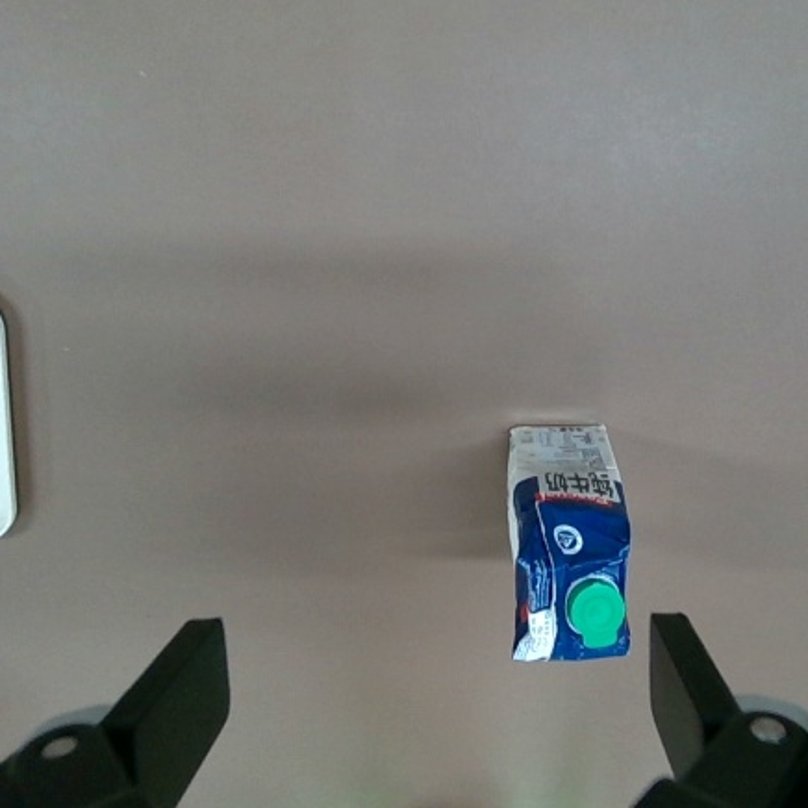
**Question:** In this wrist-cam shot, is the milk at pixel column 568, row 545 on the left or the right side of the fingers?
(A) right
(B) left
**Answer:** A

**Question:** Along the approach axis, how far is the milk at pixel column 568, row 545 ahead of the jaws?
(A) 0.36 m
(B) 0.23 m
(C) 0.56 m
**Answer:** B

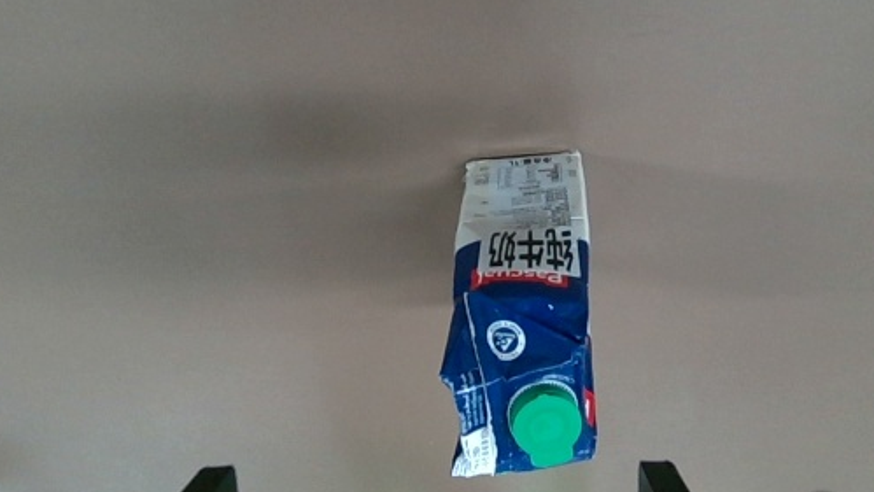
**Question:** In this wrist-cam shot, is the carton at pixel column 524, row 331 on the left or the right side of the fingers?
(A) right
(B) left
**Answer:** A

**Question:** Along the approach axis, how far is the carton at pixel column 524, row 331 ahead of the jaws?
(A) 0.10 m
(B) 0.19 m
(C) 0.07 m
(D) 0.13 m
**Answer:** D

